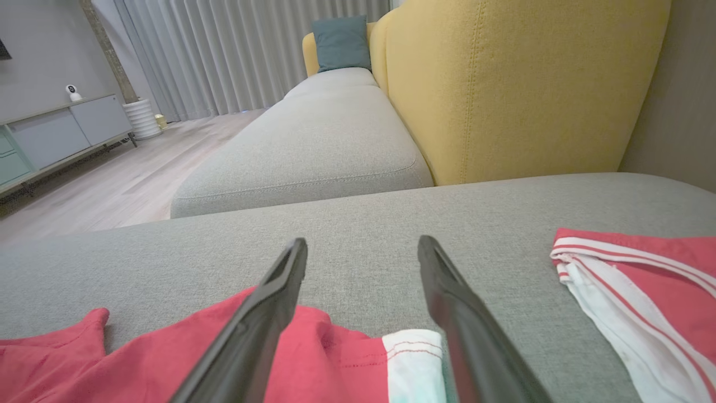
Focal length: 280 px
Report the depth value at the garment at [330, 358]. around 6.5 inches
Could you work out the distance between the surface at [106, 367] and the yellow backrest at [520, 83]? around 20.9 inches
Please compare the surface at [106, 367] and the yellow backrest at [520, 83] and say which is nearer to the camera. the surface at [106, 367]
